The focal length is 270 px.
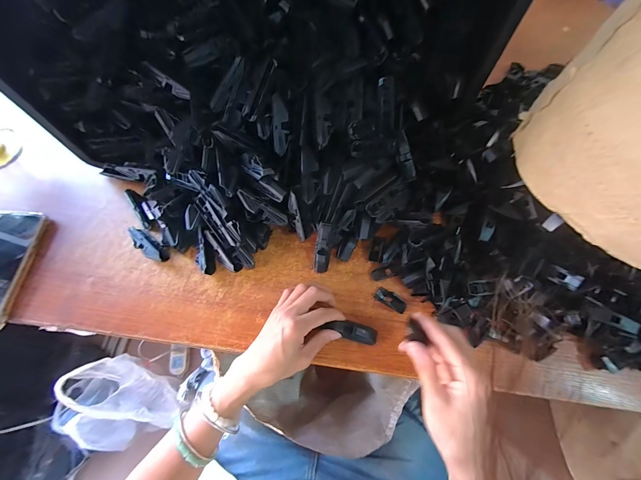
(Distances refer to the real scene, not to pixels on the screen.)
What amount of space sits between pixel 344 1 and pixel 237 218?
29.7cm

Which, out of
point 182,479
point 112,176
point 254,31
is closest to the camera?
point 182,479

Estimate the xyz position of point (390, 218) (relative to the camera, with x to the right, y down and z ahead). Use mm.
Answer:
(96, -30, 374)

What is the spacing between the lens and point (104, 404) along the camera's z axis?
57.4 cm

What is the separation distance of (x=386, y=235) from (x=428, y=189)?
9.0cm

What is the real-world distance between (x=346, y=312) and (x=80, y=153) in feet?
1.542

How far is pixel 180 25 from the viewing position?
33.5 centimetres

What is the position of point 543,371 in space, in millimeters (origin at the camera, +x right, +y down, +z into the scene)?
(265, 156, 322)

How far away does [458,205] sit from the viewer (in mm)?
390

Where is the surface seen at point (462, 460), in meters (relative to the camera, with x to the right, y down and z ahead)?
(0.124, 0.193, 0.237)

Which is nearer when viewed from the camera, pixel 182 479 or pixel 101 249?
pixel 182 479

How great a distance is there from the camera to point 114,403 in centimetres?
59.5

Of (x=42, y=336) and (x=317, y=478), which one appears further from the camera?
(x=42, y=336)

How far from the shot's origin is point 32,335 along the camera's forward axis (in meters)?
0.748

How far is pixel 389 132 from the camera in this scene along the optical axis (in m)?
0.383

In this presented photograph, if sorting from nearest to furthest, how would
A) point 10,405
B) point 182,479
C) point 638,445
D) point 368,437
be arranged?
point 182,479 → point 368,437 → point 638,445 → point 10,405

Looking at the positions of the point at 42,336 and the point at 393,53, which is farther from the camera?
the point at 42,336

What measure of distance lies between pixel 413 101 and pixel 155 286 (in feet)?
1.460

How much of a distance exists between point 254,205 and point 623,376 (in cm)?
48.2

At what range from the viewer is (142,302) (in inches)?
14.43

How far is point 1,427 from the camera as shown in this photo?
2.269 ft

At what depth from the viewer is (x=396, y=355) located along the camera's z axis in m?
0.335

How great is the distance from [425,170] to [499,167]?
92mm
